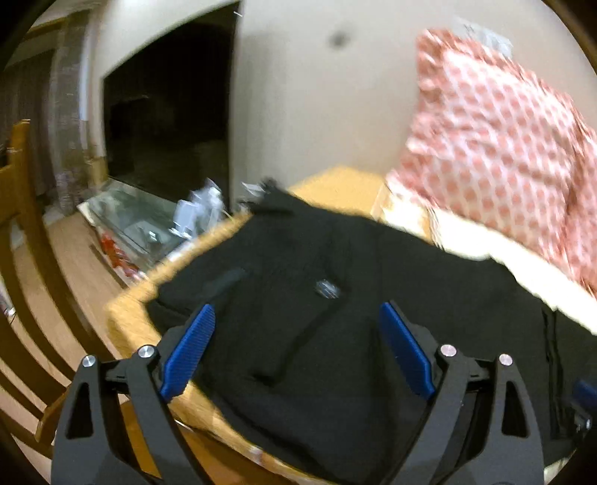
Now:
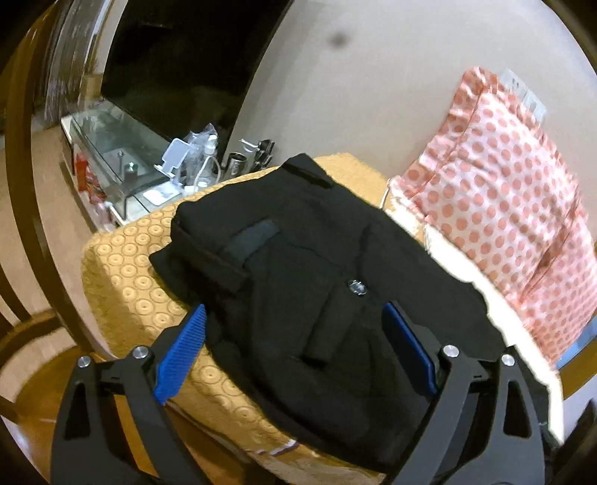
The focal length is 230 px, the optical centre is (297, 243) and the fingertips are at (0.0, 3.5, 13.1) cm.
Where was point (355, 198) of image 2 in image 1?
[327, 213]
